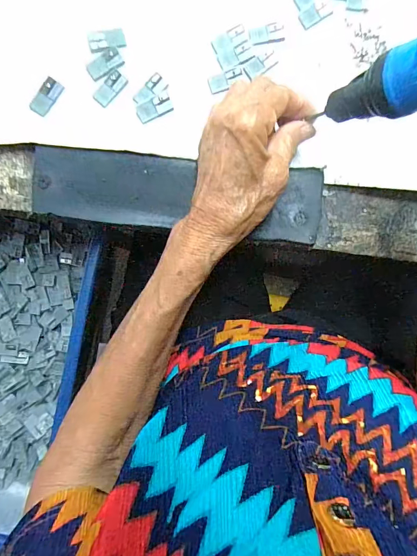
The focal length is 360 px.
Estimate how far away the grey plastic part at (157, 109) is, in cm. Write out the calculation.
Opposite edges: (137, 116), (170, 99)
True span ~ 2.8 cm
Span in the image = sqrt((170 - 137)**2 + (116 - 99)**2) = 37 px
Depth = focal length * true span / span in the image = 360 * 2.8 / 37 = 27.2 cm
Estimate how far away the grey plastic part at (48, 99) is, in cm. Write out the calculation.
Opposite edges: (57, 80), (35, 113)
True span ~ 2.9 cm
Span in the image = sqrt((57 - 35)**2 + (113 - 80)**2) = 40 px
Depth = focal length * true span / span in the image = 360 * 2.9 / 40 = 26.1 cm
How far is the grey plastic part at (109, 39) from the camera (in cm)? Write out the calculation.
Opposite edges: (88, 43), (124, 36)
True span ~ 2.8 cm
Span in the image = sqrt((124 - 88)**2 + (43 - 36)**2) = 37 px
Depth = focal length * true span / span in the image = 360 * 2.8 / 37 = 27.2 cm
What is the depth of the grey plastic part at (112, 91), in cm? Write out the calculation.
Opposite edges: (122, 74), (96, 101)
True span ~ 2.8 cm
Span in the image = sqrt((122 - 96)**2 + (101 - 74)**2) = 37 px
Depth = focal length * true span / span in the image = 360 * 2.8 / 37 = 27.2 cm
